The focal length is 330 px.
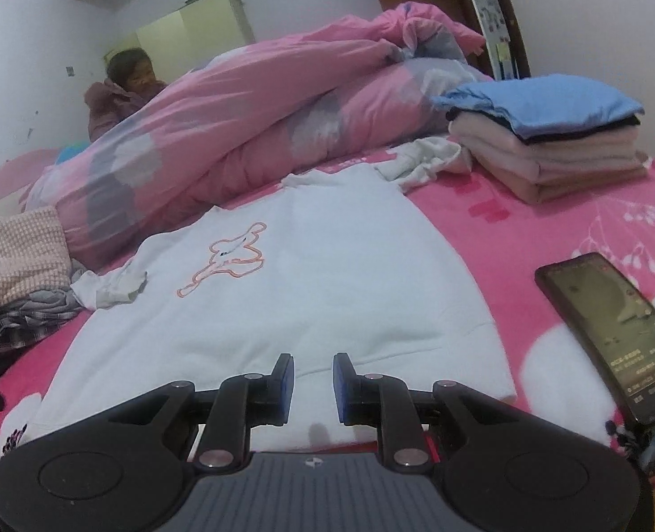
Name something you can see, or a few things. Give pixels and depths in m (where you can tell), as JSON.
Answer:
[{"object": "phone", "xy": [608, 333]}, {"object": "white sweatshirt", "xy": [295, 297], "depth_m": 0.301}]

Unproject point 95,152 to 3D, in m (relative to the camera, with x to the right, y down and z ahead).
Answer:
(-0.543, -0.278, 0.617)

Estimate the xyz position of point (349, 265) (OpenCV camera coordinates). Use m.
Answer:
(0.021, -0.001, 0.321)

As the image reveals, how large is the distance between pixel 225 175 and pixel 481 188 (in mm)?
550

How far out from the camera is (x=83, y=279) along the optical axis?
1.752 feet

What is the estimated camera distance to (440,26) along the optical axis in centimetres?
72.6

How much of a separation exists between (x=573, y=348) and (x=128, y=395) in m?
0.355

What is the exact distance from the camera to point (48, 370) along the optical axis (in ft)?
1.140

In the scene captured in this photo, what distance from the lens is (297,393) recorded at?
0.202 metres

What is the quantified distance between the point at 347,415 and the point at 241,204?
0.649 metres

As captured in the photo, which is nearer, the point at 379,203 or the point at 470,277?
the point at 470,277

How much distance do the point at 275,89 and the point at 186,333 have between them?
54.8cm

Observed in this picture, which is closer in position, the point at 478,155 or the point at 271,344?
the point at 271,344

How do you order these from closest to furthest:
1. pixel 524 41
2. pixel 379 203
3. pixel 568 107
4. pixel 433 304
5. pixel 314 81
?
1. pixel 433 304
2. pixel 568 107
3. pixel 379 203
4. pixel 314 81
5. pixel 524 41

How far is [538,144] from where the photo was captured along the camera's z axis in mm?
298

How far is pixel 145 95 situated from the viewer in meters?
0.972

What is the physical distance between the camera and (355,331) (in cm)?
23.3

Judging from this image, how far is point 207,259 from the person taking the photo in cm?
48.8
